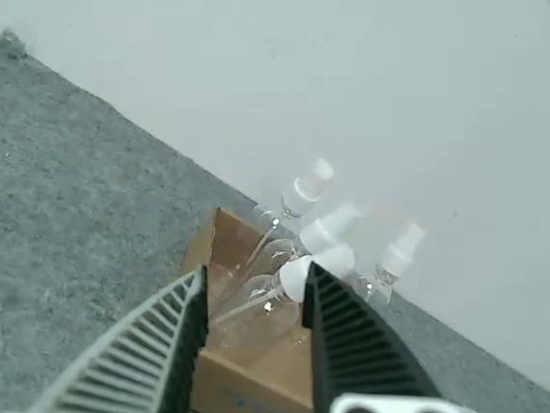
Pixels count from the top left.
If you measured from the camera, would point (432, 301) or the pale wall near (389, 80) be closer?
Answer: The pale wall near (389, 80) is closer.
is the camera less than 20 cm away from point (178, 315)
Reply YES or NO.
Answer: YES
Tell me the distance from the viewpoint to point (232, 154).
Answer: Close to 52.8 cm.
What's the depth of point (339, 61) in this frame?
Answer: It's 46.5 cm away.
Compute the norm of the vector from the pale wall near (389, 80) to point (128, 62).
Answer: Looks like 28.4 cm.
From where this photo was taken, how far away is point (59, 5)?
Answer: Depth: 46.8 cm.
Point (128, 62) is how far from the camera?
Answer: About 48.7 cm from the camera.
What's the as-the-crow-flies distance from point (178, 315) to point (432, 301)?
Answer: They're about 57.0 cm apart.
